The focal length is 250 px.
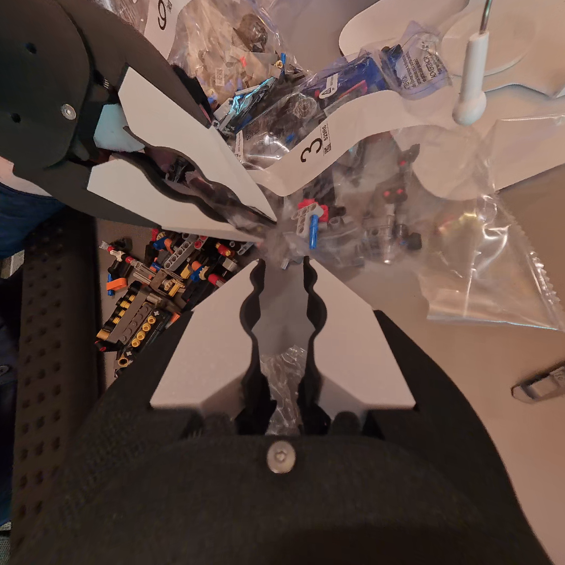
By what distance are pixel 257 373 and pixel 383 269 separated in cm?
14.1

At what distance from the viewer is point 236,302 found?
97 mm

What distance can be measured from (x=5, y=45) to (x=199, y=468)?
0.580 feet

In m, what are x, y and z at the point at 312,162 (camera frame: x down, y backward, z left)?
(-0.083, -0.171, -0.021)

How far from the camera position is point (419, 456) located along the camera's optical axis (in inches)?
2.06

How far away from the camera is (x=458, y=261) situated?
169mm

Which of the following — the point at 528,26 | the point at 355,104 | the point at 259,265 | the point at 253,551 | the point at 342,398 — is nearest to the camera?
the point at 253,551

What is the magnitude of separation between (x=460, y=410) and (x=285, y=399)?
0.457ft

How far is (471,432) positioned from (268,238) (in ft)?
0.575

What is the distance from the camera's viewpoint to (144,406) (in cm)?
6.2

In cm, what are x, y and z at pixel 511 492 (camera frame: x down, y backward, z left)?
(4.1, -4.7, -4.5)

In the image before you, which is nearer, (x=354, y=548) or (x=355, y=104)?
(x=354, y=548)

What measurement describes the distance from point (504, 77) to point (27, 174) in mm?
315

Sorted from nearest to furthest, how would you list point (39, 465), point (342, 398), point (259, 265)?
point (342, 398), point (259, 265), point (39, 465)

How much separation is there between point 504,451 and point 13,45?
12.19 inches

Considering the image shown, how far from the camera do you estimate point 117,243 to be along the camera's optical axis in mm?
267

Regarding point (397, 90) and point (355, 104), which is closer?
point (355, 104)

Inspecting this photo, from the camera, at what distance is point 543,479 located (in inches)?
5.16

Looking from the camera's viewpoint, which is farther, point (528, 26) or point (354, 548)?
point (528, 26)

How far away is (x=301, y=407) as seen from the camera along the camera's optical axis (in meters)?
0.177

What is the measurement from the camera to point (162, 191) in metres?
0.142

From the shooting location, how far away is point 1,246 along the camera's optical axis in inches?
12.11

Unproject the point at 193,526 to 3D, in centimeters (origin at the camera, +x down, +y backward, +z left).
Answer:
(4.0, -4.1, 1.5)
